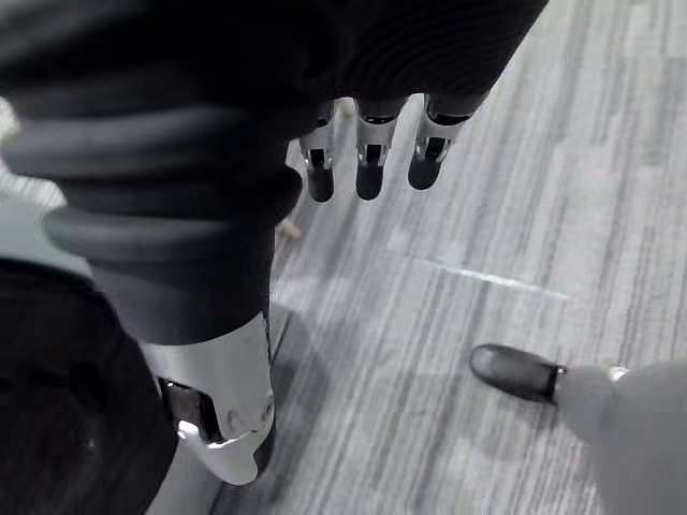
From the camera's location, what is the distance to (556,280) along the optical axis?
53.1cm

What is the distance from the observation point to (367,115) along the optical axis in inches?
4.72

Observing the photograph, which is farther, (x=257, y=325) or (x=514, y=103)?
(x=514, y=103)

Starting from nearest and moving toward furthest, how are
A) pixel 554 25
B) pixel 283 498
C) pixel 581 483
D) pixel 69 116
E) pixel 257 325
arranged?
pixel 69 116 < pixel 257 325 < pixel 581 483 < pixel 283 498 < pixel 554 25

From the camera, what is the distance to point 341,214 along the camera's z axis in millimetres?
716

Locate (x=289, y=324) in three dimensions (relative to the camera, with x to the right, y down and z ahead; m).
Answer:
(-0.095, 0.114, 0.672)

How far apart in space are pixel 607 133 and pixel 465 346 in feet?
1.493

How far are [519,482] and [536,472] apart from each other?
28 millimetres

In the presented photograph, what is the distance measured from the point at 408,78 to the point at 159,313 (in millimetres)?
68

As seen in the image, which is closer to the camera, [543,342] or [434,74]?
[434,74]

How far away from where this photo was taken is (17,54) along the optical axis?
36 mm

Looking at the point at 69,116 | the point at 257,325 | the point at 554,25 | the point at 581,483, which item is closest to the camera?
the point at 69,116

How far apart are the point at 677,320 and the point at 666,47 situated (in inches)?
20.10

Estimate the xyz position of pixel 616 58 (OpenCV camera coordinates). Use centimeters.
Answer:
(53.5, -40.2, 60.4)

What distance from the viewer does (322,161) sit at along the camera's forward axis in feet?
0.515

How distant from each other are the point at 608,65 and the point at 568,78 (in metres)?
0.070

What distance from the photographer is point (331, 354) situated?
0.623m

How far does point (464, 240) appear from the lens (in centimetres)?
60.2

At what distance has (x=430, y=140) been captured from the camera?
0.432ft

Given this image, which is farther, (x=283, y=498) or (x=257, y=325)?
(x=283, y=498)

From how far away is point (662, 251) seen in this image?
492mm

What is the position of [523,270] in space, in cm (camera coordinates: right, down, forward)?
(32.1, 0.2, 55.3)

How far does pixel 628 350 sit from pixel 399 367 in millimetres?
336
